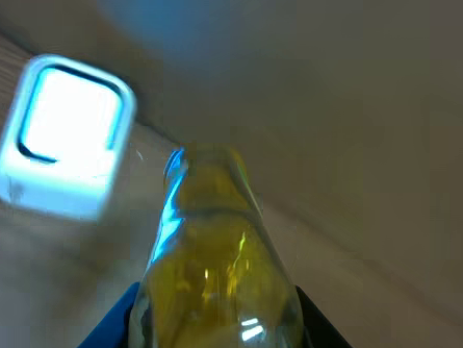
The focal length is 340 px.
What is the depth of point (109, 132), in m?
0.293
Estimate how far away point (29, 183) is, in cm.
27.2
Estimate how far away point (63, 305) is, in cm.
30.1
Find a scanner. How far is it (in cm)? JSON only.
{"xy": [63, 139], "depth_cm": 27.8}
